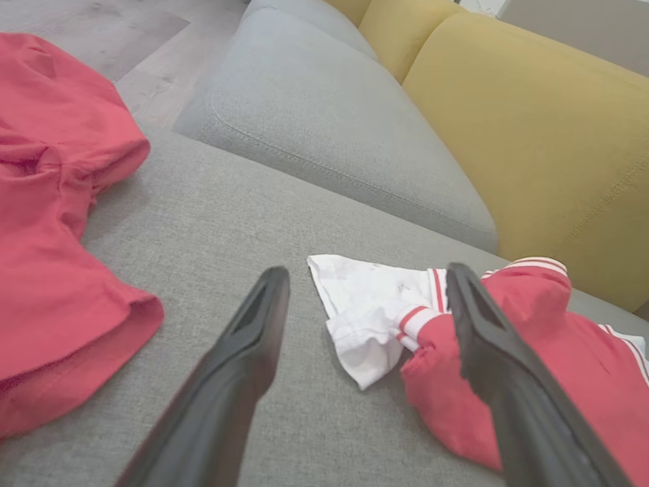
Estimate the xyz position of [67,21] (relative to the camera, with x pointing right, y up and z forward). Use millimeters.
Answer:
(-879, 761, 1413)

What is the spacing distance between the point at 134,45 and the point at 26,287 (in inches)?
64.48

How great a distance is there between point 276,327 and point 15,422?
4.70 inches

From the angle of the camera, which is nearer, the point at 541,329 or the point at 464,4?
the point at 541,329

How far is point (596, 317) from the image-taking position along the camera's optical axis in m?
0.491

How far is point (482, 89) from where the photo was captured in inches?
38.91

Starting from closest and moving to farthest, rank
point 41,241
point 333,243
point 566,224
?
1. point 41,241
2. point 333,243
3. point 566,224

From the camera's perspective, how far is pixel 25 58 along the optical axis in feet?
0.836

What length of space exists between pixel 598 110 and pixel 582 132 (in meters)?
0.045

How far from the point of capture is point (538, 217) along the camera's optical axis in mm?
685

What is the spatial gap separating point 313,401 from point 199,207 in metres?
0.163

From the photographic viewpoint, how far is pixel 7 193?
0.652ft

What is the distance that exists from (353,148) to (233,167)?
0.277 m

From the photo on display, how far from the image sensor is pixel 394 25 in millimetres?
1811

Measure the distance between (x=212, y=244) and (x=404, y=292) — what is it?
0.144 metres

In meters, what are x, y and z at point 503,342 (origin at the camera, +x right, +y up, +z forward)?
(0.034, -0.019, 0.073)

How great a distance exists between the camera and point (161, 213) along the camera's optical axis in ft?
0.892

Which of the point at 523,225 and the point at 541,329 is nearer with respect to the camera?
the point at 541,329

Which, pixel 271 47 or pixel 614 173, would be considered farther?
pixel 271 47

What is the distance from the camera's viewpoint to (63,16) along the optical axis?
144.4cm

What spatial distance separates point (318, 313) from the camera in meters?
0.256

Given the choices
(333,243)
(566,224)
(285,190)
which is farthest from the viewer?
(566,224)

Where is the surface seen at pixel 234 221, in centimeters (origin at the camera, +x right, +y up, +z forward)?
(-6.5, 1.6, 29.8)
